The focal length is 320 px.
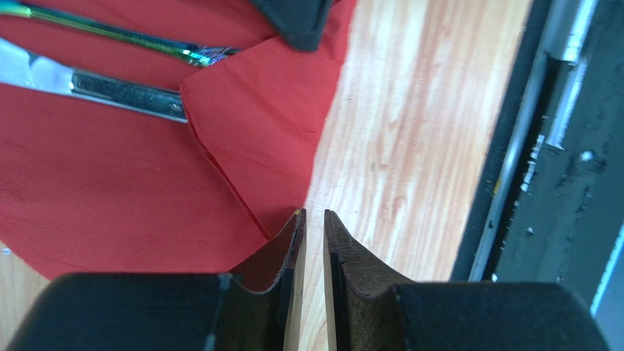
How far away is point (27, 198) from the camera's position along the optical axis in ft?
0.45

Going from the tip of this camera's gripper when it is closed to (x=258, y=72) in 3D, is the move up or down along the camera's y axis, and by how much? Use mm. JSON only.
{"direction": "up", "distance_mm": 68}

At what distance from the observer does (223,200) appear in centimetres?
16.1

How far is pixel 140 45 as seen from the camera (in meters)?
0.13

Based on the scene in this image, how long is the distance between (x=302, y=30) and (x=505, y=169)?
171mm

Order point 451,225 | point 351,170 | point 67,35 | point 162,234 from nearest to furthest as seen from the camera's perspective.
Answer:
point 67,35
point 162,234
point 351,170
point 451,225

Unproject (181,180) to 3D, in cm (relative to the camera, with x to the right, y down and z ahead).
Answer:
(-6.5, 0.1, 15.2)

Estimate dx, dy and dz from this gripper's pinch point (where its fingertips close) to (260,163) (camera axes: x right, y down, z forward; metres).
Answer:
(-0.028, -0.027, 0.012)

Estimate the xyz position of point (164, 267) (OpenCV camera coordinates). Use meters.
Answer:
(-0.078, 0.046, 0.162)

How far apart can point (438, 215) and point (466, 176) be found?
0.103 feet

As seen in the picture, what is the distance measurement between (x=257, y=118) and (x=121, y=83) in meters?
0.06

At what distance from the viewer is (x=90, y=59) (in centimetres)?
13.0

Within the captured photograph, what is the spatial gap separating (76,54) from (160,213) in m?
0.07

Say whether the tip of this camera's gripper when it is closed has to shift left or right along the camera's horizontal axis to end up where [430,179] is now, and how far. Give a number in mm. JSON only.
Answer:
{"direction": "right", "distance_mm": 73}

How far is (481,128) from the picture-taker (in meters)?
0.20

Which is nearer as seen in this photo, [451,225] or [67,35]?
[67,35]

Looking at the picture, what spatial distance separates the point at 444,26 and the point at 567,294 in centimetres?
18.1

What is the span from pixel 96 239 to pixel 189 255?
0.140 ft

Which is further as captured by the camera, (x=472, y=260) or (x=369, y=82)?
(x=472, y=260)

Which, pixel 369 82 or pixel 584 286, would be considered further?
pixel 584 286

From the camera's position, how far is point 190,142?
14.9 cm

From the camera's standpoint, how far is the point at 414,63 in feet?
0.58

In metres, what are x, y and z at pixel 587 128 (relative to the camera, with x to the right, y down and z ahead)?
(0.196, -0.036, 0.226)

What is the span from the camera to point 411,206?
0.20 meters

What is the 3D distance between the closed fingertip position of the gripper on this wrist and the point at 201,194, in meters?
0.06

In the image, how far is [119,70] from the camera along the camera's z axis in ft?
0.44

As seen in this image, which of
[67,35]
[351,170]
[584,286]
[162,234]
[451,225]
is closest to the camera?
[67,35]
